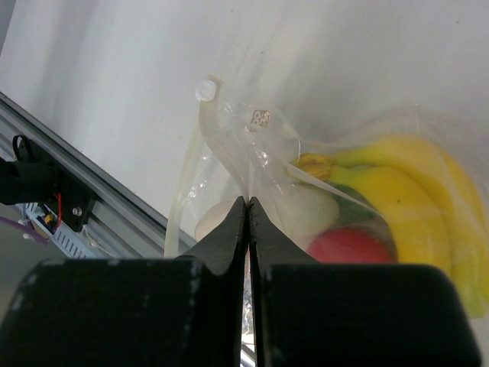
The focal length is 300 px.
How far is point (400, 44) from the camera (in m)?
0.27
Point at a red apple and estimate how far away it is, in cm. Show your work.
Position in the image: (344, 245)
Endpoints: (309, 245), (383, 245)
Apparent size = 383 - 309 = 74 px
Actual size: about 6.4 cm
Depth = focal length * actual size / apparent size = 300 * 6.4 / 74 = 25.9 cm
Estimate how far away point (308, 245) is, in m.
0.28
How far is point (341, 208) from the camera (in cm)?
27.7
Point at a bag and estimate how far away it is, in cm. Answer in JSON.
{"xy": [390, 193], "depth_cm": 25.8}
